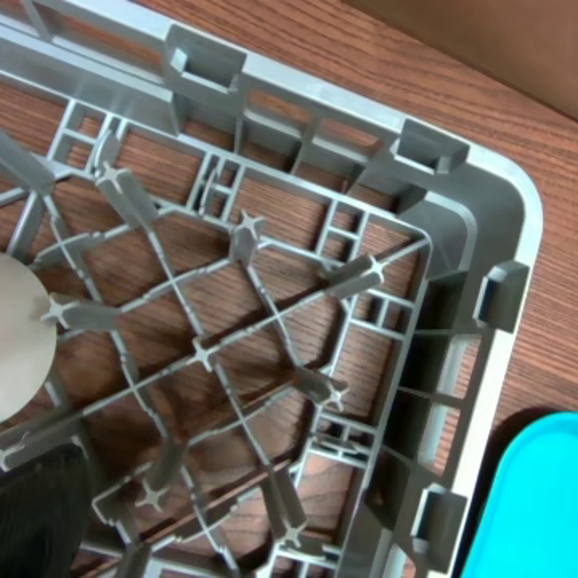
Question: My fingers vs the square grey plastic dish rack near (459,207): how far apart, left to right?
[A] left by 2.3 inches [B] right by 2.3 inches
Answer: [B]

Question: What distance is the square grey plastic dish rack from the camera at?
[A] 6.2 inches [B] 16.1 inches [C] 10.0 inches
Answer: [C]

